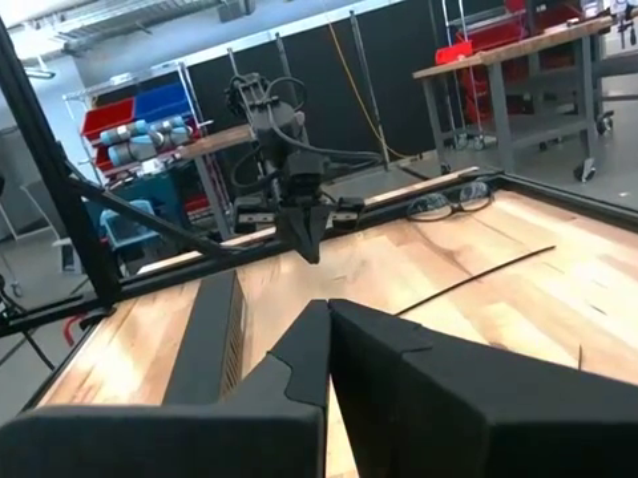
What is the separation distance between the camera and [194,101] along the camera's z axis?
454.3 centimetres

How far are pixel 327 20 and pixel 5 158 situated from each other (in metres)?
3.788

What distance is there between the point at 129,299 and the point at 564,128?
337.8 centimetres

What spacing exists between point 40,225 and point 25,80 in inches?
188.94

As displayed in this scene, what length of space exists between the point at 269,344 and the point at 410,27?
4.797 metres

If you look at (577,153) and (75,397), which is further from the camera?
(577,153)

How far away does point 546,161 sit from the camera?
11.996ft

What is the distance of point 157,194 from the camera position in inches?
101.93

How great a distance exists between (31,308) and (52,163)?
32.7 centimetres

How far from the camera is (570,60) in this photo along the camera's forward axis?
11.482 feet

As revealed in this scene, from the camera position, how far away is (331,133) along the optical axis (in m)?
4.789

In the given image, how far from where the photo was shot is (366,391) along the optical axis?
0.075 meters

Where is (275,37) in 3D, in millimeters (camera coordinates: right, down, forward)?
(-469, -2141, 4547)

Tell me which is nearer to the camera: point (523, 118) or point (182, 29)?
point (523, 118)

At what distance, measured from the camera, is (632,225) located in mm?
519

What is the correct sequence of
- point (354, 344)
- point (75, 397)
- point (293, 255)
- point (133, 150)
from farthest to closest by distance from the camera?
point (133, 150) → point (293, 255) → point (75, 397) → point (354, 344)

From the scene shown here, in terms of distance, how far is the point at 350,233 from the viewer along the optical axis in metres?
0.765

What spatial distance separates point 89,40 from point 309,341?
5712mm

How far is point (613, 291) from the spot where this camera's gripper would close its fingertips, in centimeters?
41.2

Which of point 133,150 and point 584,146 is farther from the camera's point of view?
point 584,146

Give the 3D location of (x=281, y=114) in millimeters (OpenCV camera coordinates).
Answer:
(-53, -169, 585)

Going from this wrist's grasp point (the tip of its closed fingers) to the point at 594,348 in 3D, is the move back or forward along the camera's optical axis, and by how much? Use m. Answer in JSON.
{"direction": "forward", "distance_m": 0.245}

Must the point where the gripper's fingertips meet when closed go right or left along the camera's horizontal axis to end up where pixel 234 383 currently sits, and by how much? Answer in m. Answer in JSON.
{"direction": "left", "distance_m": 0.082}

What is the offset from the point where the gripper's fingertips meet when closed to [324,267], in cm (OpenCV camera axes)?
(0.6, 2.4, 54.1)

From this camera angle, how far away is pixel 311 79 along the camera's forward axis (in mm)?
4645

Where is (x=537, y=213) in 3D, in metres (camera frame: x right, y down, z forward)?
(0.310, -0.037, 0.637)

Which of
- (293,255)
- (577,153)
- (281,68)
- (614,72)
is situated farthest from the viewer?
(281,68)
